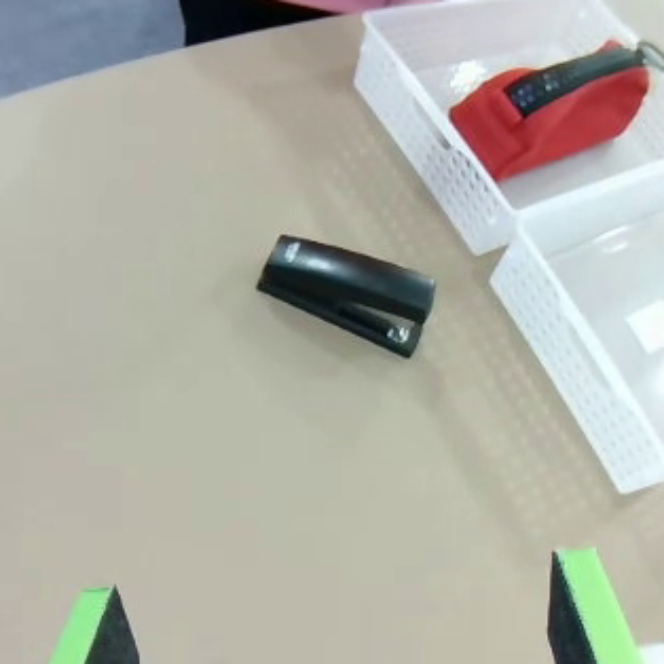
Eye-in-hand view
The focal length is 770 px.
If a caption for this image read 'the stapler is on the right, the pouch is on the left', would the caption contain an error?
yes

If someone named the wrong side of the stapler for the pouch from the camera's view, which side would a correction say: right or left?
right

